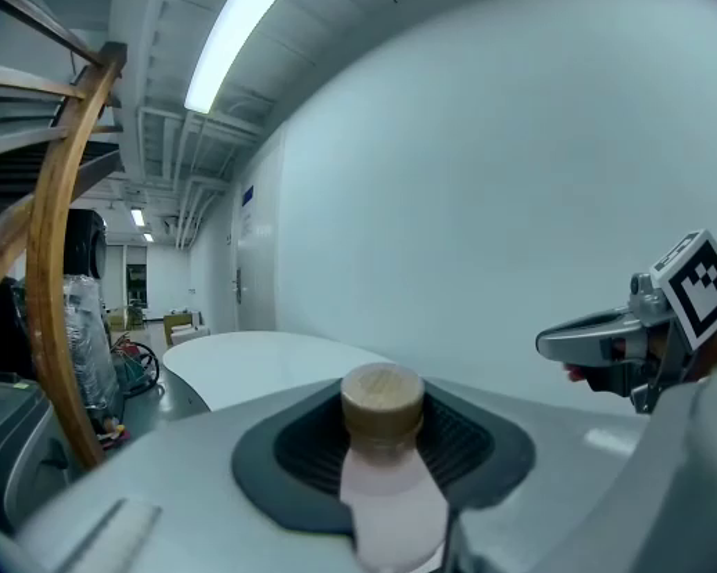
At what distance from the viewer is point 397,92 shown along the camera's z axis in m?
0.591

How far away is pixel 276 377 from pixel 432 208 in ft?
2.159

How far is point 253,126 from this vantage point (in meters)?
1.351

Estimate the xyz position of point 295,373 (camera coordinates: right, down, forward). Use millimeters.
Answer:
(-185, 252, 582)

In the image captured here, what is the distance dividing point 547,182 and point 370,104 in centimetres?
72.3

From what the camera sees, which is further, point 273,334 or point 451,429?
point 273,334

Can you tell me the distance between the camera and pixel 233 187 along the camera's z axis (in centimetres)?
187.8

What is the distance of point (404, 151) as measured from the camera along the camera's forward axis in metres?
0.602

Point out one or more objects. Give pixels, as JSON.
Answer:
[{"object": "small pale pink bottle", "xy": [395, 501]}]

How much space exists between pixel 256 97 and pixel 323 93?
33.14 inches

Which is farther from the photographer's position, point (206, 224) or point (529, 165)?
point (206, 224)

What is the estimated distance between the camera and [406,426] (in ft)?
0.258

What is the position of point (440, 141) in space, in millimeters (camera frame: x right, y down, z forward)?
(241, -436, 517)

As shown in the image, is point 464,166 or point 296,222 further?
point 296,222

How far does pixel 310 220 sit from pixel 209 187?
79.05 inches

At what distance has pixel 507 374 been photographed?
445 millimetres

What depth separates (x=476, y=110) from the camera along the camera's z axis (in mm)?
428

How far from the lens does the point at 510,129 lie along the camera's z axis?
1.251 feet
